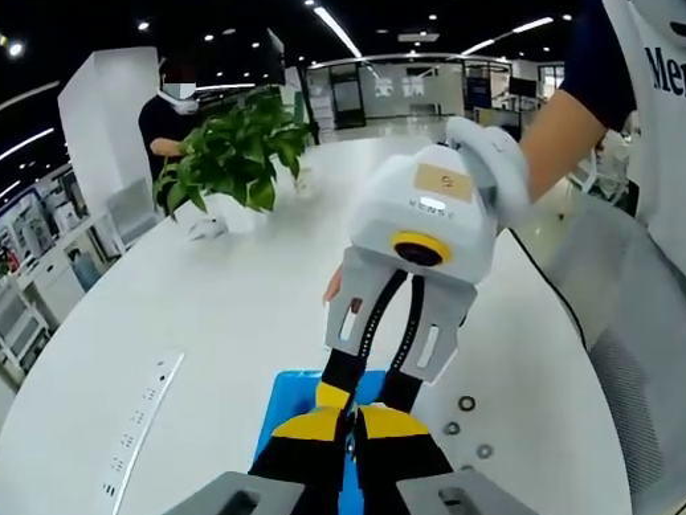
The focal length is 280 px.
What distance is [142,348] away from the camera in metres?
0.380

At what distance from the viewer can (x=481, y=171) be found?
0.115 meters

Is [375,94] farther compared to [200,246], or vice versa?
[375,94]

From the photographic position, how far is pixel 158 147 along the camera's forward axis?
42.47 inches

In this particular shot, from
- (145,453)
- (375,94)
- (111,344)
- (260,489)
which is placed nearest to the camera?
(260,489)

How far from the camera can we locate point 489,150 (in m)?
0.114

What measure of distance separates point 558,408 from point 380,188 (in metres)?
0.299

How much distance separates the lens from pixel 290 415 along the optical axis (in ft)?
0.840

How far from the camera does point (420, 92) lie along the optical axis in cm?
554.2

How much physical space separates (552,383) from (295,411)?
0.973 ft

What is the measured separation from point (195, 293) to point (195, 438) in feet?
1.036

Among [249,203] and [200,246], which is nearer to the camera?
[249,203]

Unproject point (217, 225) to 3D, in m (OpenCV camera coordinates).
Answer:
(-0.341, -0.092, 0.710)

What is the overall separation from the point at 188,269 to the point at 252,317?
29.1 cm

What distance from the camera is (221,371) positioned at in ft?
1.079

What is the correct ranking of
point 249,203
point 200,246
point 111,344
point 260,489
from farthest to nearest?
point 200,246 > point 249,203 > point 111,344 > point 260,489

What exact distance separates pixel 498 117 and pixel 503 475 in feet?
18.536

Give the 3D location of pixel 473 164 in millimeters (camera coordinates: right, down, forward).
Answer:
(61, -45, 117)

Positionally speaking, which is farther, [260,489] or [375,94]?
[375,94]

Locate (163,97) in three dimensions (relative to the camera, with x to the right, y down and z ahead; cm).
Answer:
(-94.7, -87.8, 108.1)

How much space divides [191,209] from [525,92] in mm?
5131

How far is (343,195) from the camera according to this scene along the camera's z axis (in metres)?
0.804

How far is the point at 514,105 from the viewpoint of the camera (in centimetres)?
388.4
